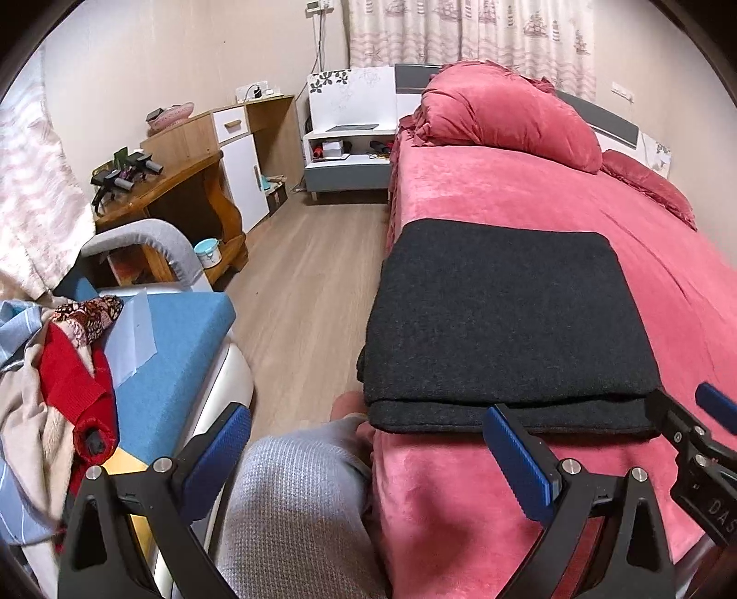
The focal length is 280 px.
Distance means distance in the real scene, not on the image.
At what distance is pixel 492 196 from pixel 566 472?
57.3 cm

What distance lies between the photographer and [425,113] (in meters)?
0.859

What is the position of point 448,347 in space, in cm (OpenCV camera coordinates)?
(6.0, 2.0, 19.6)

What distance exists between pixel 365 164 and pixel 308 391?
1241 mm

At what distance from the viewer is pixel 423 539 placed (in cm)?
14.8

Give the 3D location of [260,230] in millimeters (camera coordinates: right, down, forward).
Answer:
(-575, -494, 1434)

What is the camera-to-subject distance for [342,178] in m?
1.472

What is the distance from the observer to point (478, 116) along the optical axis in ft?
2.578

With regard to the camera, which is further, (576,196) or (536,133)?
(536,133)

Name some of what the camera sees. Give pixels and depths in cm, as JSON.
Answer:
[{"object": "pink bed", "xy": [553, 203], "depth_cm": 49.3}, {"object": "dark grey garment", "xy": [507, 314], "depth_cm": 21.6}, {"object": "rolled pink quilt", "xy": [507, 115], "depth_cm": 76.0}, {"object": "blue chair", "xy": [184, 332], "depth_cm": 47.4}]

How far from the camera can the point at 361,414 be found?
63.5 centimetres

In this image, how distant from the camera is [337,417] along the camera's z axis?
674mm

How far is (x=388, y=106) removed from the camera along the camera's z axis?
137.7 centimetres

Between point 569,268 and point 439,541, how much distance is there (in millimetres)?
290

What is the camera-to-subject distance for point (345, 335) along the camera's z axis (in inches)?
35.72

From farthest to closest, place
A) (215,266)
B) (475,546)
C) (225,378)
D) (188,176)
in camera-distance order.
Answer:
(215,266) > (188,176) > (225,378) > (475,546)

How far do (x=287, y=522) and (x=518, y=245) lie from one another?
13.32 inches

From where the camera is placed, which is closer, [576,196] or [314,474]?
[314,474]
